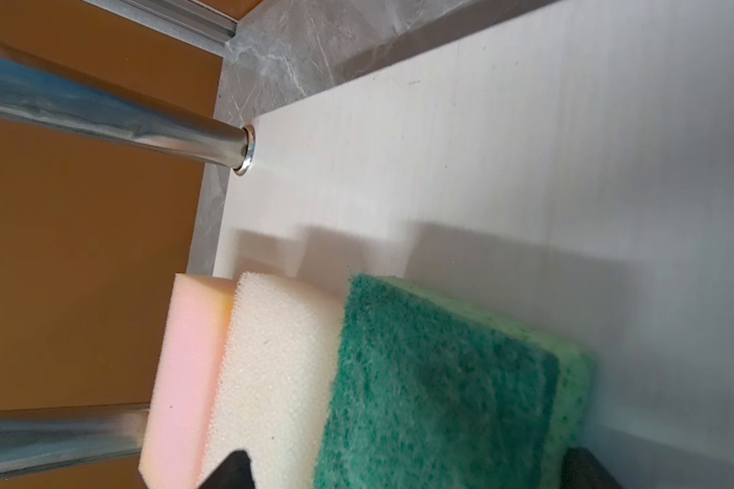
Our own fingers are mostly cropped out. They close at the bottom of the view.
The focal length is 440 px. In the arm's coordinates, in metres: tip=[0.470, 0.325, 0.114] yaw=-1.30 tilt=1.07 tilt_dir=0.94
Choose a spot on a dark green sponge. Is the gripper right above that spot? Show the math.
Dark green sponge: at (425, 450)
Where the gripper would land: (443, 462)
Offset right in the picture ~ -0.006 m
Offset up in the picture ~ 0.002 m
Picture right, in the arm's axes = (cos(yaw), sin(yaw)) = (cos(-1.30), sin(-1.30)) = (0.267, -0.964)
Picture up, in the arm's axes = (-sin(yaw), cos(yaw)) = (0.964, 0.267)
Move = offset right * picture right + offset up * picture up = -0.006 * (0.267, -0.964) + 0.002 * (0.964, 0.267) = (0.000, 0.006) m
Goal = tip + move = (0.470, 0.325) + (0.000, 0.006) = (0.470, 0.331) m
Distance to move = sqrt(0.000**2 + 0.006**2) = 0.006 m
Lined up (within 0.02 m)? 0.006 < 0.02, so yes
